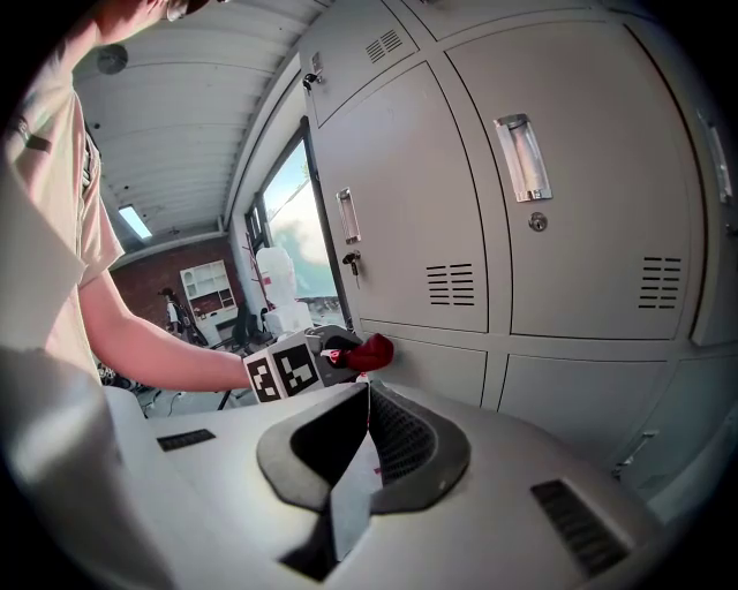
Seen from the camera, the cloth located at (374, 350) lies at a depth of 286 mm.
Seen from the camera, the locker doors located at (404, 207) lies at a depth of 244 mm.
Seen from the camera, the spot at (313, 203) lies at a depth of 1562 mm.
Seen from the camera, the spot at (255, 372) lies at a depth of 172 mm.
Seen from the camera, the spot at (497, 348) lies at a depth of 213 mm.
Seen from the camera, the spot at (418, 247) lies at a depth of 251 mm.
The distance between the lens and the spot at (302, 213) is 1737 mm.
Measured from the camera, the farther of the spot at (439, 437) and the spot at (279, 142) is the spot at (279, 142).
